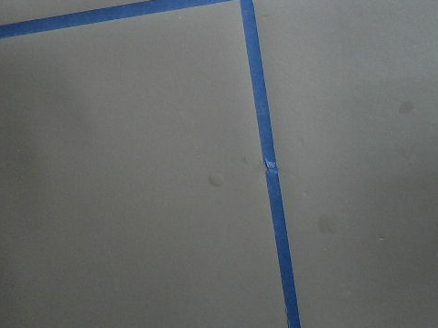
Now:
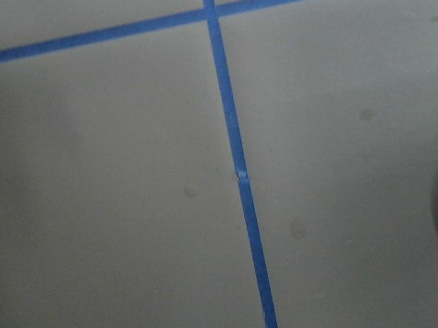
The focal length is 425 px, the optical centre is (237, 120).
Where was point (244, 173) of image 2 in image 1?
[273, 163]
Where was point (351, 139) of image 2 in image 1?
[389, 133]
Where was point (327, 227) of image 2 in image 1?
[359, 226]
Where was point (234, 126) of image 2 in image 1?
[264, 115]
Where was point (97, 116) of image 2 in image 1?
[116, 99]
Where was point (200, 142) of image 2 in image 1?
[227, 131]
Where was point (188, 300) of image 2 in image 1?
[208, 297]
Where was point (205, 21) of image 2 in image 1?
[238, 0]
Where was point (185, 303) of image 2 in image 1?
[204, 300]
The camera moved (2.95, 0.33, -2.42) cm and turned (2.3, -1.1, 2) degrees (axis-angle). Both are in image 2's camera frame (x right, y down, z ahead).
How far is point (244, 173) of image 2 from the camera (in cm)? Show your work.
Match in image 1: (273, 163)
Lens distortion: small
Corrected for the turn = (273, 163) rotated by (-2.3, 1.1, -2) degrees = (283, 179)
Shift in x = 283 − 244 = 39 px
Pixels from centre = 283 − 237 = 46 px
Depth = (focal length × move right − pixels from centre × move ahead) / shift = (425 × 2.95 − 46 × (-2.42)) / 39 = (1253.75 − (-111.32)) / 39 = 1365.07 / 39 = 35.0 cm
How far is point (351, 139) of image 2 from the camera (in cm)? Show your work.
Match in image 1: (389, 133)
Lens distortion: small
Corrected for the turn = (389, 133) rotated by (-2.3, 1.1, -2) degrees = (399, 145)
Shift in x = 399 − 351 = 48 px
Pixels from centre = 399 − 237 = 162 px
Depth = (focal length × move right − pixels from centre × move ahead) / shift = (425 × 2.95 − 162 × (-2.42)) / 48 = (1253.75 − (-392.04)) / 48 = 1645.79 / 48 = 34.3 cm
